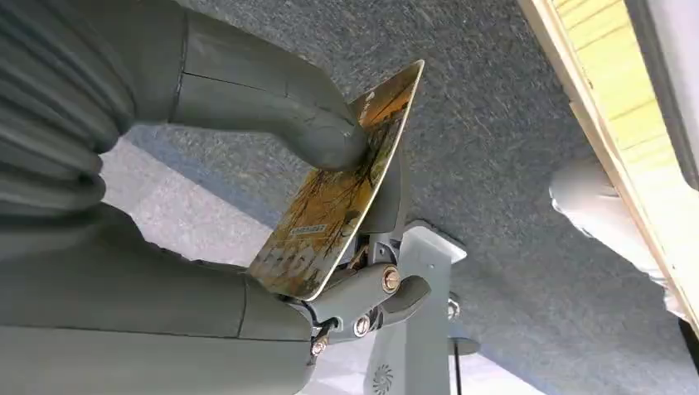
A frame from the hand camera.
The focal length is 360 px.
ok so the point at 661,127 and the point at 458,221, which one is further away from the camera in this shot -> point at 458,221
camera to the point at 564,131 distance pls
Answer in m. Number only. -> 0.92
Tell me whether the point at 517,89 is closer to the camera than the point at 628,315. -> yes
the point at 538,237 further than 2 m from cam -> no
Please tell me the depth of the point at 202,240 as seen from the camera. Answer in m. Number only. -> 1.47
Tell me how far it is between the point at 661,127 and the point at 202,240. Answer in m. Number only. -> 1.55
